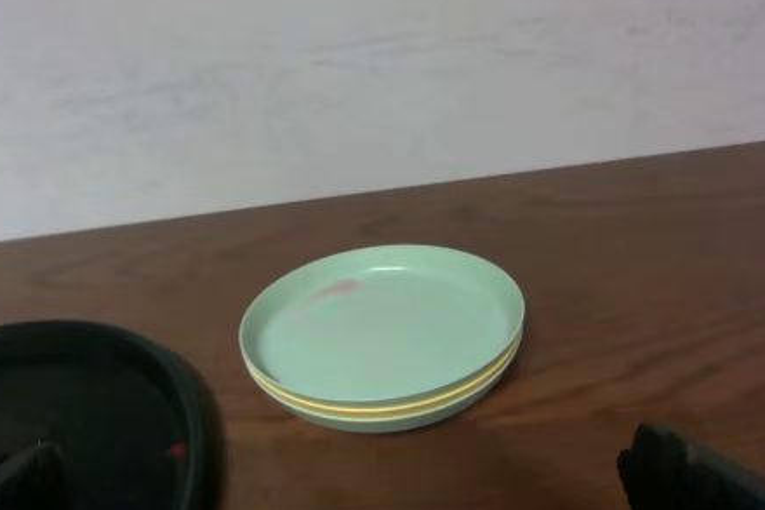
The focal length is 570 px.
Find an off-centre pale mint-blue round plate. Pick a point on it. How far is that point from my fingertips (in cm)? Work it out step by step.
Where the fingertips would meet: at (331, 480), depth ≈ 9.5 cm
Off-centre pale mint-blue round plate: at (378, 326), depth ≈ 39.8 cm
Ahead = object depth − fingertip depth = 39.8 − 9.5 = 30.3 cm
Right of the fingertips ≈ 3.3 cm
Down from the fingertips ≈ 0.3 cm
Total distance = √(ahead² + right² + down²) = √(30.3² + 3.3² + 0.3²) = 30.5 cm
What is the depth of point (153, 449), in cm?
33.2
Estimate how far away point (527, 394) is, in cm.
32.9
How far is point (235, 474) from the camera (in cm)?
31.2
